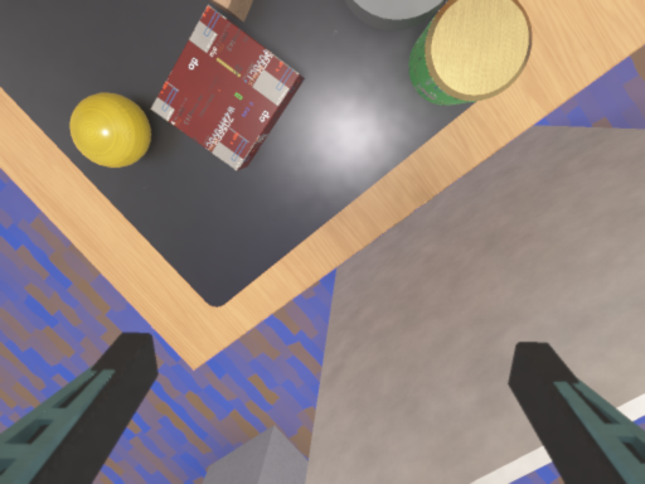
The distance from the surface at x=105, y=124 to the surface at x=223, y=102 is 10.6 cm.
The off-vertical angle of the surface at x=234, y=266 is 90 degrees.
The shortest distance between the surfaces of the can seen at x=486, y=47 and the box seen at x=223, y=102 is 10.0 cm.
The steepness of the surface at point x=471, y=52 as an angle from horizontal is 0 degrees.
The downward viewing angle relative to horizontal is 73 degrees.
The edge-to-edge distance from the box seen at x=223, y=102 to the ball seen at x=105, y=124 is 1.4 cm.
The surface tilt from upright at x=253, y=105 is 90 degrees.
